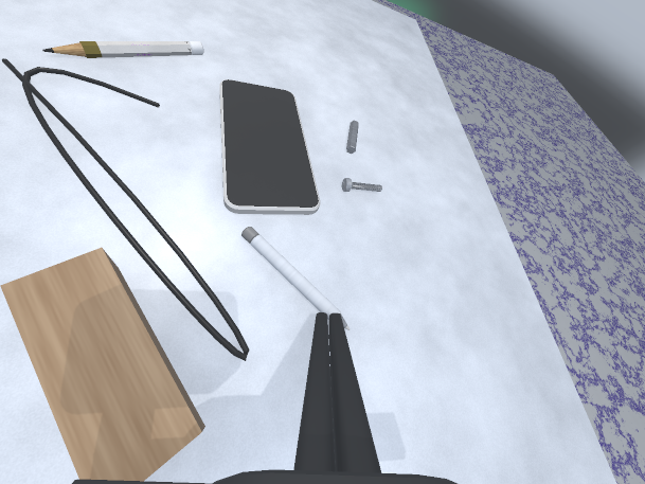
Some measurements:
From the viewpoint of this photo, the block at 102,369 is 10.1 centimeters away.
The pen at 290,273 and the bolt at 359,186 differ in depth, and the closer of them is the pen.
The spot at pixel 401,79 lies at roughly 36.8 centimeters from the camera.
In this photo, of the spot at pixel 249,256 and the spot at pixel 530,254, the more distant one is the spot at pixel 530,254.
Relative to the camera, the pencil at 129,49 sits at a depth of 21.5 centimeters.
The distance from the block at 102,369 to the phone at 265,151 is 16.5 centimeters.
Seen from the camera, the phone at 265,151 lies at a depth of 20.6 centimeters.
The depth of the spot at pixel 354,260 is 19.3 centimeters.
